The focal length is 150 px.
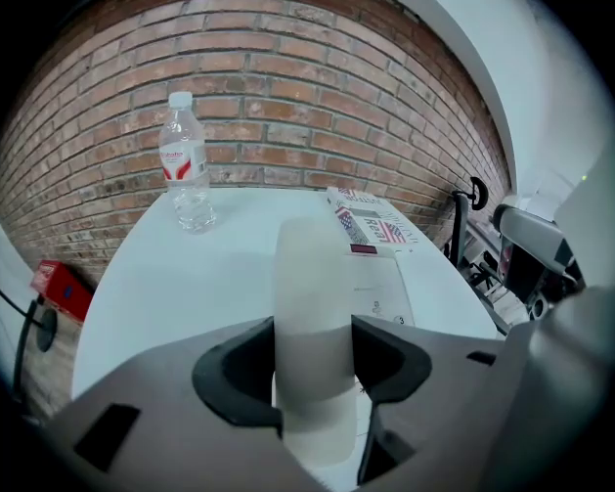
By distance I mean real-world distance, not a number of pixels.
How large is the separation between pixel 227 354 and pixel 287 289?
5.4 centimetres

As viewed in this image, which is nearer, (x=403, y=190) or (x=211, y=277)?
(x=211, y=277)

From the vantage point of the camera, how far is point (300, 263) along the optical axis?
0.103 meters

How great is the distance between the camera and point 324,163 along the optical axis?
423mm

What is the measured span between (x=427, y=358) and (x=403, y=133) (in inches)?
24.95

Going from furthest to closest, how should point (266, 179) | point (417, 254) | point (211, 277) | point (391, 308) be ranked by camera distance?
point (266, 179), point (417, 254), point (211, 277), point (391, 308)

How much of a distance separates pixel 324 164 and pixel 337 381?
0.492 m

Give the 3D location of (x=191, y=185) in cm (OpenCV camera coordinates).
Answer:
(-17.5, -9.1, 18.1)

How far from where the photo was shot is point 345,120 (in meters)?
0.341

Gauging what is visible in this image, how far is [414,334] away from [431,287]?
292 millimetres

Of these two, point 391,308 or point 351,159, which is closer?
point 391,308

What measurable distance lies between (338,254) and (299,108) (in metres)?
0.410

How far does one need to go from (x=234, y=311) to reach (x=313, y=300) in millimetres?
129

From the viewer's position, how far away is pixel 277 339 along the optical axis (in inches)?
3.71

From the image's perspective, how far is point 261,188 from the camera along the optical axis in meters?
0.422

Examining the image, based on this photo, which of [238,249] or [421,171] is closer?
[238,249]

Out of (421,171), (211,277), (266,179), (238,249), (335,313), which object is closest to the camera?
(335,313)

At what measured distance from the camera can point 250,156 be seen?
0.353m

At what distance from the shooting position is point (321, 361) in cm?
8.5

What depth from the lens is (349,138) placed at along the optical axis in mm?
381

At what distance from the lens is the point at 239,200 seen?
0.355 meters

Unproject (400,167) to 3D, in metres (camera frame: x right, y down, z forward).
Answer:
(0.367, -0.311, 0.488)

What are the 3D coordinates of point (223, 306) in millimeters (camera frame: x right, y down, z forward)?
(-108, 78, 168)
